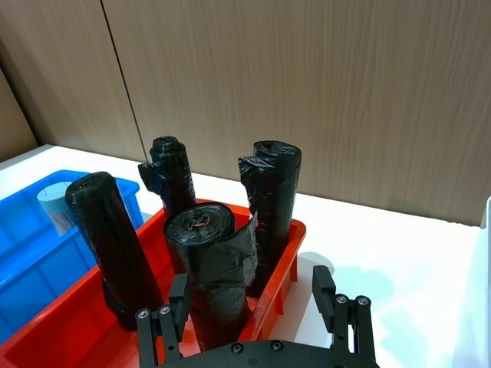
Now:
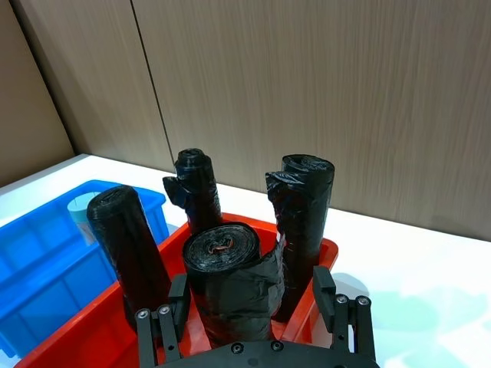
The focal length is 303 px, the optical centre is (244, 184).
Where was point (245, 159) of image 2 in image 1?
[216, 147]
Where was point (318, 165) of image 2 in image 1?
[287, 151]
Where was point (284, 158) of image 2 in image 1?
[255, 144]
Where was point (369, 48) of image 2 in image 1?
[332, 42]
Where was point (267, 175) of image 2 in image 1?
[240, 160]
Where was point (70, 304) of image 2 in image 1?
[46, 292]
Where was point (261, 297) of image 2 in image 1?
[236, 268]
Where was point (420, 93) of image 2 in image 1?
[378, 85]
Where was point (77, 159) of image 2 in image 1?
[41, 149]
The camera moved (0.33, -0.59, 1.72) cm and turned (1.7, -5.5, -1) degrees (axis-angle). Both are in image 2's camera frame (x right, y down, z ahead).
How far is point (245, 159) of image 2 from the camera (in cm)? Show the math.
Same point in image 1: (216, 147)
Lens distortion: small
With the camera's turn undone = (216, 147) rotated by (-1.7, 5.5, 1) degrees = (246, 156)
Shift in y = 156 - 159 = -3 px, too small to triangulate
Depth by eye ≈ 53.9 cm
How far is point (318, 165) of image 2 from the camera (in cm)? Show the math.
Same point in image 1: (287, 151)
Lens distortion: small
With the camera's turn undone = (287, 151) rotated by (-1.7, 5.5, 1) degrees = (318, 161)
Shift in y = 161 - 165 = -4 px, too small to triangulate
Depth by eye ≈ 25.7 cm
